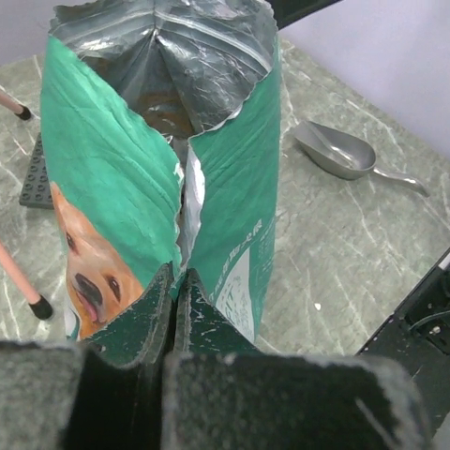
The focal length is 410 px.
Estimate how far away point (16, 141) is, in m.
0.600
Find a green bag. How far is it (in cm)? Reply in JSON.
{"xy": [115, 105], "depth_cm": 13.7}
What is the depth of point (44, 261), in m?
0.505
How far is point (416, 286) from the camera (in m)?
0.575
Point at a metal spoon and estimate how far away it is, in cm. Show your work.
Pixel: (341, 154)
Opposite edges: (292, 133), (429, 193)
Size in pixels = sqrt((429 - 292)^2 + (193 - 133)^2) = 150 px
Physical size: about 25.3 cm
Depth = focal length * physical size / size in pixels = 410 * 25.3 / 150 = 69.2 cm
